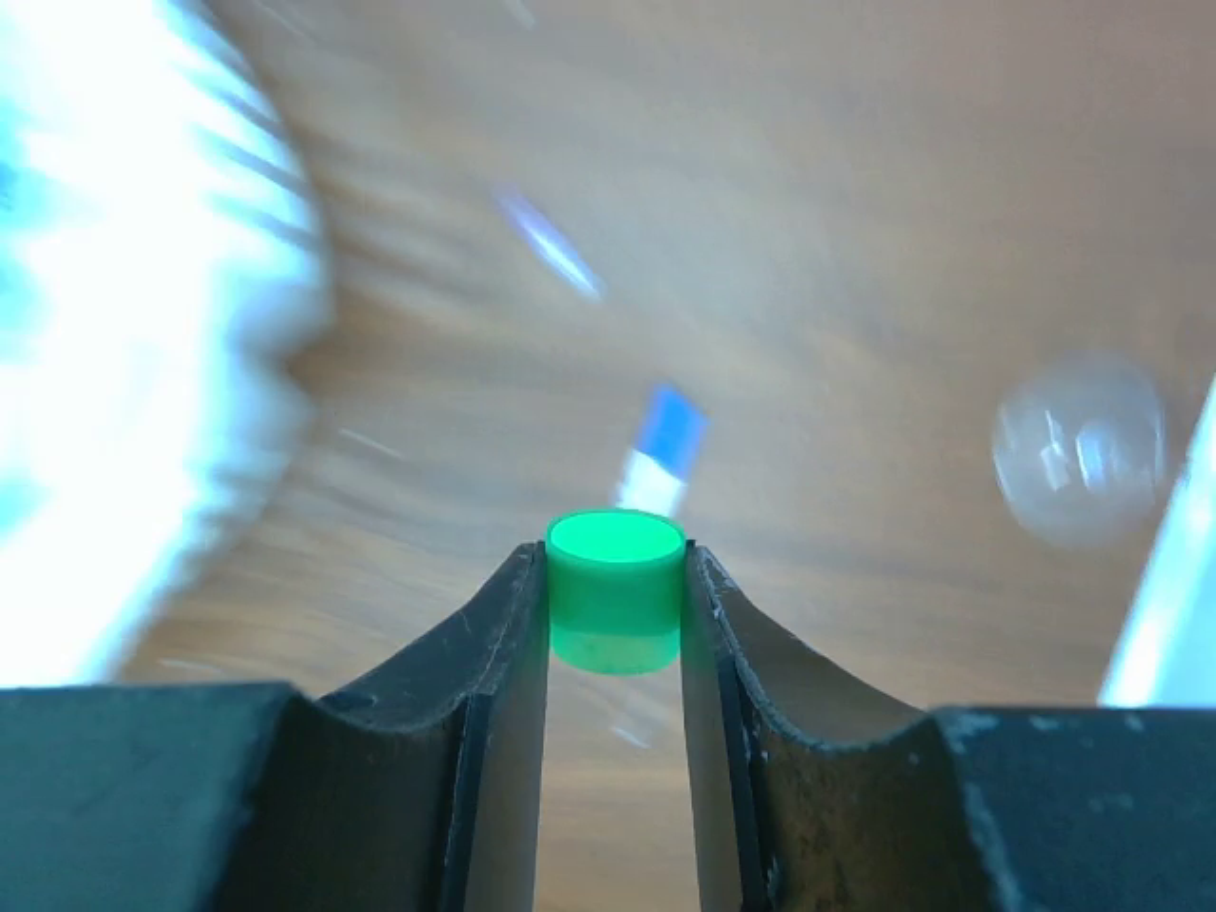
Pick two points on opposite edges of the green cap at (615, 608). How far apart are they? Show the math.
Actual size ≈ 3.2 cm
Opposite edges: (615, 510), (615, 673)
Apparent size = 673 − 510 = 163 px
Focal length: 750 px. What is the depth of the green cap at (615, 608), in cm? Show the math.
Depth = focal length × actual size / apparent size = 750 × 3.2 / 163 = 14.7 cm
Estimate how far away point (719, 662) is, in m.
0.087
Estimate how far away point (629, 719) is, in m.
0.361
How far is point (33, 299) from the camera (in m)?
0.256
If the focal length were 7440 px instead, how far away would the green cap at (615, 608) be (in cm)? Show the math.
Depth = focal length × actual size / apparent size = 7440 × 3.2 / 163 = 146.1 cm
